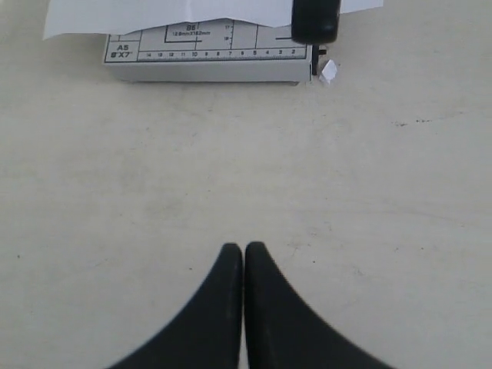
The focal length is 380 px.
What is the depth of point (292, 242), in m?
0.296
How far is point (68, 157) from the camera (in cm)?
35.7
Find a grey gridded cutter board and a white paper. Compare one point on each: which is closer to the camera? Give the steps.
Grey gridded cutter board: at (221, 50), depth ≈ 30.8 cm
White paper: at (108, 17), depth ≈ 33.9 cm
Compare the depths: 30.8 < 33.9
Closer to the camera: grey gridded cutter board
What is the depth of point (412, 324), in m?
0.265
